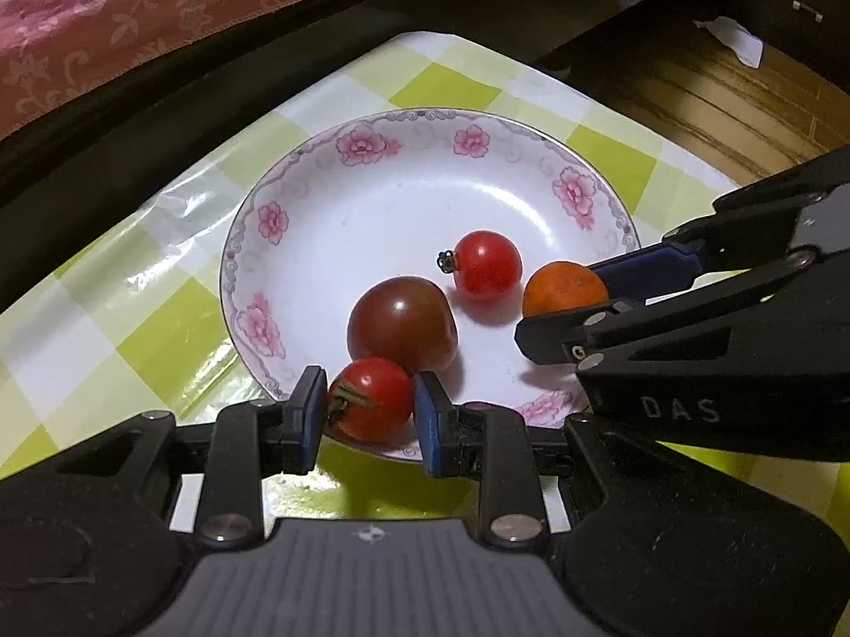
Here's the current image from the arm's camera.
toward the dark tomato at (401,322), the camera-relative depth direction for the flowered white plate at (364,205): closer
Along the image's vertical axis, the flowered white plate at (364,205) is displaced from the dark tomato at (401,322) in this direction: up.
Going from the flowered white plate at (364,205) to the red cherry tomato at (485,262) in camera left/right, up/down and forward/back terms: 5.0 cm right, 2.9 cm down and 5.2 cm back.
